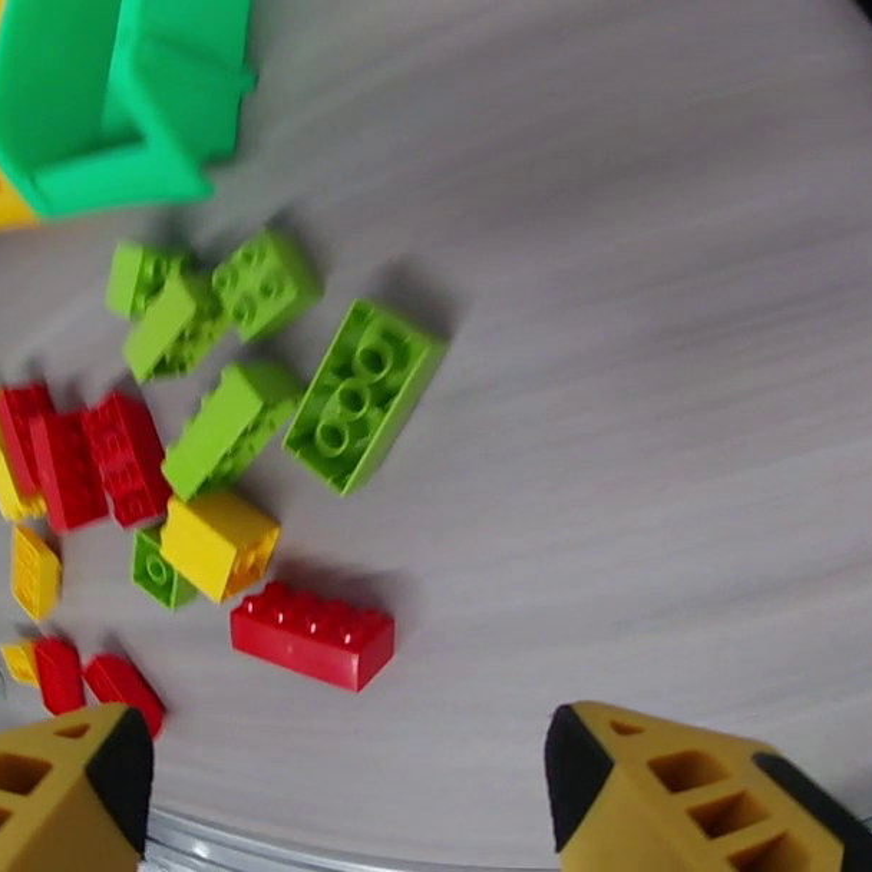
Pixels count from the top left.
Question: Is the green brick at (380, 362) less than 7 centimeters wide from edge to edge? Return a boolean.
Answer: true

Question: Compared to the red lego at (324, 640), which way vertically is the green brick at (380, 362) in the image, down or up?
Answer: up

